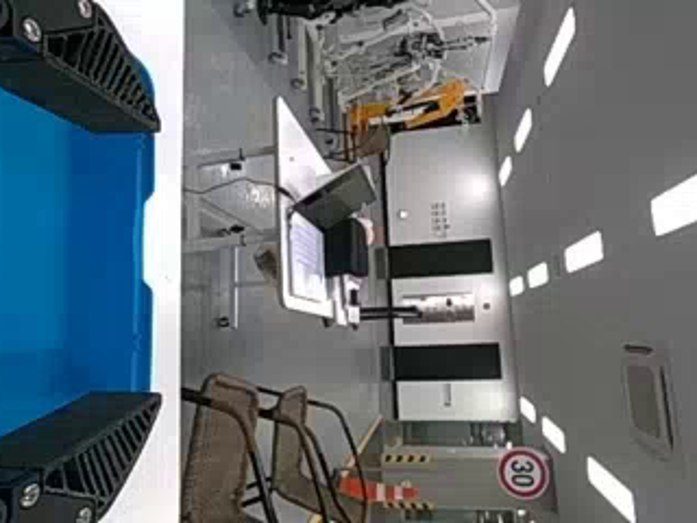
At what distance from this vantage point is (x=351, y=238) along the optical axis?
161.4 centimetres

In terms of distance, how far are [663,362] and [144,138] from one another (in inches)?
162.84

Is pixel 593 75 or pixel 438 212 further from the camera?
pixel 438 212

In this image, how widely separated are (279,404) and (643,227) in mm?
3373

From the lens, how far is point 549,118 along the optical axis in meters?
5.97

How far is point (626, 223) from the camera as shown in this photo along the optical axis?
13.436 feet

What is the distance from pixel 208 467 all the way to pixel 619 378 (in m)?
4.30

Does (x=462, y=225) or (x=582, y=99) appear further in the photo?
(x=462, y=225)

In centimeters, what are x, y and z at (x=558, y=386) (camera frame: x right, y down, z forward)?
(284.9, 170.5, 650.9)

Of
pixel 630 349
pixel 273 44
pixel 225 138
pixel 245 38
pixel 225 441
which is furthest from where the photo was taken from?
pixel 630 349

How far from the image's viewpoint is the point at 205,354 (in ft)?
7.59

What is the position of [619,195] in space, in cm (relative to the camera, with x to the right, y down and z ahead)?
(236.1, -58.0, 418.4)

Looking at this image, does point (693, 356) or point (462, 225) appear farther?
point (462, 225)

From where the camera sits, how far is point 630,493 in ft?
14.29

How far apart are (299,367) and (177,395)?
3.48 m

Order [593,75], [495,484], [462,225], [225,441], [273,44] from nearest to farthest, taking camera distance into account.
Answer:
[225,441] → [273,44] → [593,75] → [495,484] → [462,225]

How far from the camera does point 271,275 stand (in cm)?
169.8

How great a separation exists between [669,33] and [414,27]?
230.7cm

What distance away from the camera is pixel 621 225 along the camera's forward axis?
4195 millimetres

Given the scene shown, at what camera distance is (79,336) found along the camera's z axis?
39.8 centimetres

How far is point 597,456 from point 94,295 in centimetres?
594.7

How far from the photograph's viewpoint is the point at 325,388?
4.87 metres

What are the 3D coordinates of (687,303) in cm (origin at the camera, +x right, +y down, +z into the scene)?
(227.9, 28.7, 324.5)
